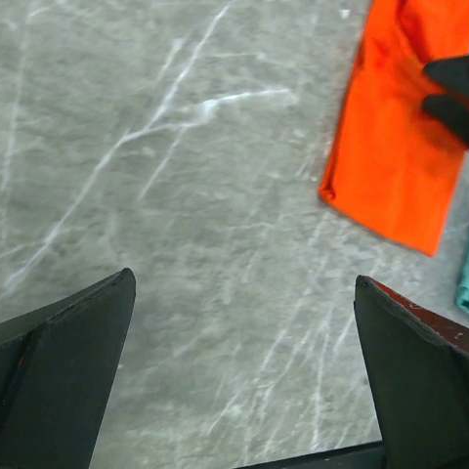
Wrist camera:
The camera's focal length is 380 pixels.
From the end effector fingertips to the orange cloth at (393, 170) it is twenty-nine centimetres.
